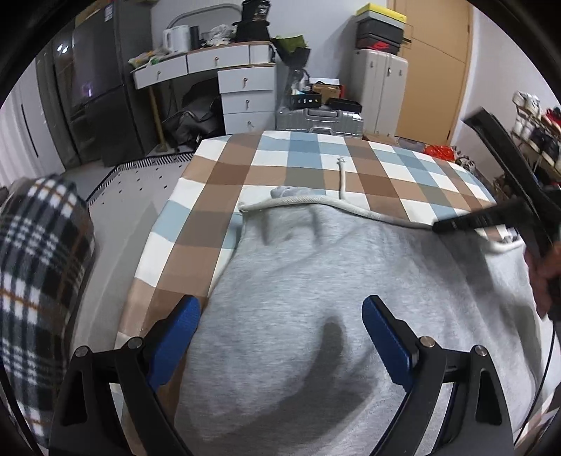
- Tell me which of the surface at 364,145 and the surface at 174,158 is more distant from the lens.
- The surface at 174,158, by depth.
- What's the camera-distance offset of the surface at 316,188 beyond the surface at 290,401 (centimeters)?
- The surface at 316,188 is 21.7 cm farther back.
- Find the distance between the surface at 447,119 and the surface at 316,188. Give it in centimeters.
- roughly 200.7 cm
- Out of the surface at 261,352 and the surface at 447,119, which is closer in?
- Pretty sure it's the surface at 261,352.
- Depth to the surface at 315,412, please. Give it in centimeters.
- Around 9.6 cm.
- What is the distance between the surface at 364,145 and the surface at 261,352, measured point to point (centimeters)?
- Looks like 47.3 cm.
- how far away is the surface at 315,412 from the surface at 174,158
Give it in centimeters.
- Best guess: 154.3 cm.
